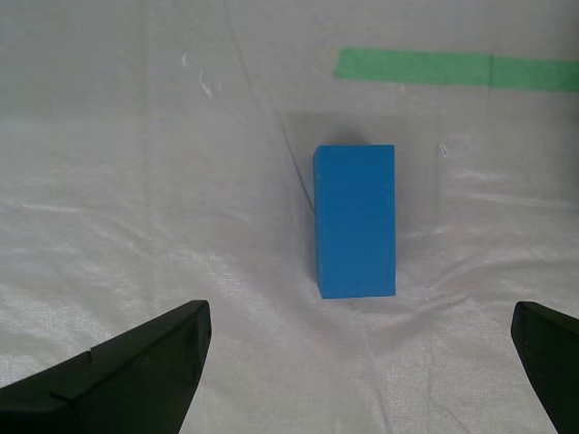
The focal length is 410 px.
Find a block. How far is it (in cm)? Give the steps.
Location: (354, 176)
Endpoints: (353, 145), (355, 296)
Apparent size = sqrt((355 - 353)**2 + (296 - 145)**2) = 151 px
Real size ~ 7.8 cm
Depth = focal length * real size / apparent size = 410 * 7.8 / 151 = 21.2 cm
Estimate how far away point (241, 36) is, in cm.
22.7
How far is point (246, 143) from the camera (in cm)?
23.5
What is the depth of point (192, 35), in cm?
22.5
